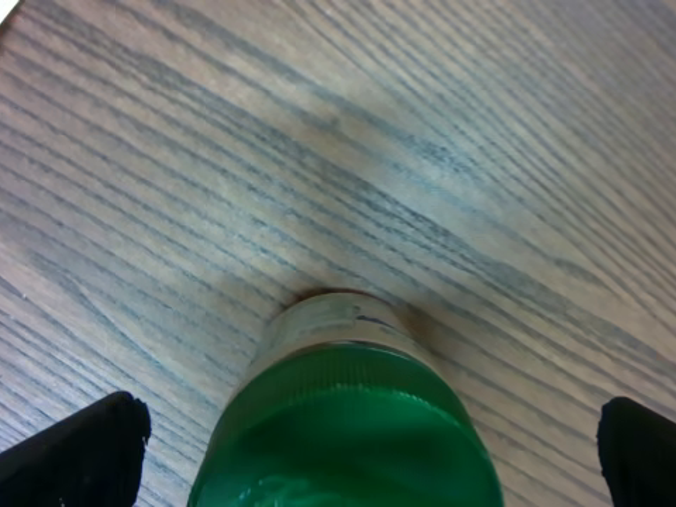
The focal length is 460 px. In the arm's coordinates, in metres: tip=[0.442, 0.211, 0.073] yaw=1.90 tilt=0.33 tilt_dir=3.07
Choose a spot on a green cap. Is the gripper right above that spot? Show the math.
Green cap: at (344, 431)
Spot straight below the gripper: (381, 419)
Error right in the image ≈ -0.008 m
Error up in the image ≈ 0.005 m, after correcting for the viewing angle (in raw pixels, the point is below the landing spot)
Image right, in the arm's axes = (cos(yaw), sin(yaw)) = (cos(1.90), sin(1.90)) = (-0.323, 0.946)
Image up, in the arm's axes = (-sin(yaw), cos(yaw)) = (-0.946, -0.323)
Move = error right · image right + error up · image up = -0.008 · (-0.323, 0.946) + 0.005 · (-0.946, -0.323) = (-0.002, -0.009) m
New position = tip + move = (0.442, 0.211) + (-0.002, -0.009) = (0.440, 0.202) m
Length of the move = √((-0.002)² + (-0.009)²) = 0.009 m
Lined up (within 0.02 m)? 0.009 < 0.02, so yes
